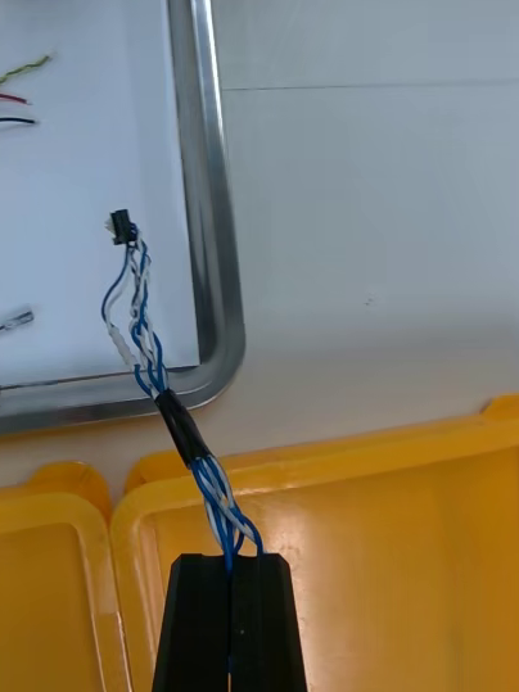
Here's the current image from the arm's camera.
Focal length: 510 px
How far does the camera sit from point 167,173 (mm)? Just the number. 300
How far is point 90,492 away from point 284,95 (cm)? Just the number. 27.1
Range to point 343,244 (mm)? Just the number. 332
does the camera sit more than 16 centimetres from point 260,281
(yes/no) yes
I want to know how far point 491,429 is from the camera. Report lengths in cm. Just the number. 29.4
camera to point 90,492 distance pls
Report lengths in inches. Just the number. 11.9
